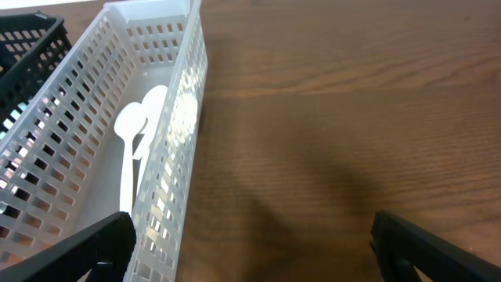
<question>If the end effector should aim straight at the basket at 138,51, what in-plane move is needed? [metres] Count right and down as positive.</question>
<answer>(-0.153, -0.038)</answer>
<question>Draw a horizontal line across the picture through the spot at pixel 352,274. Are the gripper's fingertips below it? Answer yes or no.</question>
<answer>No.</answer>
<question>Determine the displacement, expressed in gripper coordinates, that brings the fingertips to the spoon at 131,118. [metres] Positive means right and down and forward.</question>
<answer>(-0.139, 0.030, 0.208)</answer>
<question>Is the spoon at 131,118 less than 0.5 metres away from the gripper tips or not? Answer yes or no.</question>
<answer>Yes.</answer>
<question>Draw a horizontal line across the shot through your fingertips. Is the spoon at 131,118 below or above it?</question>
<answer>Above.</answer>
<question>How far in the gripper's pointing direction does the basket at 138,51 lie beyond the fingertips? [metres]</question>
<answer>0.293</answer>
